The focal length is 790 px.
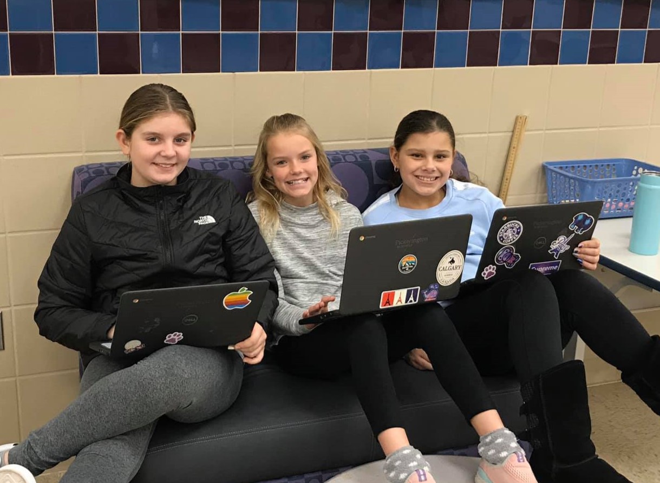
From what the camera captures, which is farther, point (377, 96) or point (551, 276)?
point (377, 96)

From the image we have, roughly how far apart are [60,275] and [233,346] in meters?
0.43

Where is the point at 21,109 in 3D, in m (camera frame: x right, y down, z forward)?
(-0.80, -0.34, 2.05)

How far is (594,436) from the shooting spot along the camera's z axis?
2.55m

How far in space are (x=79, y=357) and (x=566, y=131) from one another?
1.73 metres

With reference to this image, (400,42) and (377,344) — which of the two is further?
(400,42)

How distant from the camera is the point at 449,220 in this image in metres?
1.70

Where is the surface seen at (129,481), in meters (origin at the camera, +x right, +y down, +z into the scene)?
(-0.40, 0.48, 1.58)

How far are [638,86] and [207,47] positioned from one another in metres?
1.52

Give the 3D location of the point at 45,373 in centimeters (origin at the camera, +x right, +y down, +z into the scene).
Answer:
(-82, 38, 228)

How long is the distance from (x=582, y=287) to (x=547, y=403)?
332 mm

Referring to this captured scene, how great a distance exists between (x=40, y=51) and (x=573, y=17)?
166 cm

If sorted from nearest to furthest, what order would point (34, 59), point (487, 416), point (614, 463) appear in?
point (487, 416) → point (34, 59) → point (614, 463)

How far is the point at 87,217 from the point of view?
70.9 inches

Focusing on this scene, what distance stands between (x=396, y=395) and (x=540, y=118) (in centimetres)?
129

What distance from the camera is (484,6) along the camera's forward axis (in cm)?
247

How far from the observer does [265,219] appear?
2010mm

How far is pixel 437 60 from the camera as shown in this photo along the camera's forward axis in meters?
2.46

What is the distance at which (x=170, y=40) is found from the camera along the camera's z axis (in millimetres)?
2143

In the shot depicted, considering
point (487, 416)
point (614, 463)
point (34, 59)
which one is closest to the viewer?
point (487, 416)

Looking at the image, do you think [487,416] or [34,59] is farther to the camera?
[34,59]

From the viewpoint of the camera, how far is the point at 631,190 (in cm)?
255

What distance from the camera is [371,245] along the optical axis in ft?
5.37
